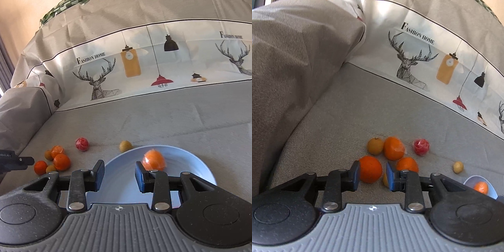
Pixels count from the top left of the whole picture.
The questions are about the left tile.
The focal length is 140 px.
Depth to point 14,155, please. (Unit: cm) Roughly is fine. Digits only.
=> 21
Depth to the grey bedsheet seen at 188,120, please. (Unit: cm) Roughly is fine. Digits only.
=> 32
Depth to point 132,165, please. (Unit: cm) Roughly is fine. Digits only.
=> 25
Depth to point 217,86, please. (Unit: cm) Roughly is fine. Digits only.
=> 39
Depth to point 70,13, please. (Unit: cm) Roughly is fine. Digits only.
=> 46
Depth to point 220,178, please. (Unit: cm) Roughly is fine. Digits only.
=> 19
